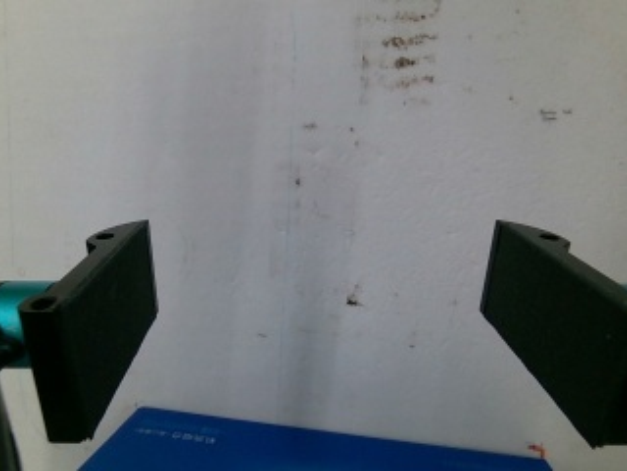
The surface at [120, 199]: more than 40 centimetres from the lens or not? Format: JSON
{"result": false}
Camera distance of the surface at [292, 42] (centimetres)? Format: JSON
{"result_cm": 23.5}
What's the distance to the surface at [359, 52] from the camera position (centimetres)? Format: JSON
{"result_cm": 23.3}
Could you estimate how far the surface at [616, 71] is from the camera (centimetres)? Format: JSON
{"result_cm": 22.7}
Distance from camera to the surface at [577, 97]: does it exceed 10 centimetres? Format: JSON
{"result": true}
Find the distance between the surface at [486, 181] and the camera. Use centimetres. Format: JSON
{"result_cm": 23.5}
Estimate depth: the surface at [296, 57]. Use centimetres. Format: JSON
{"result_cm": 23.5}
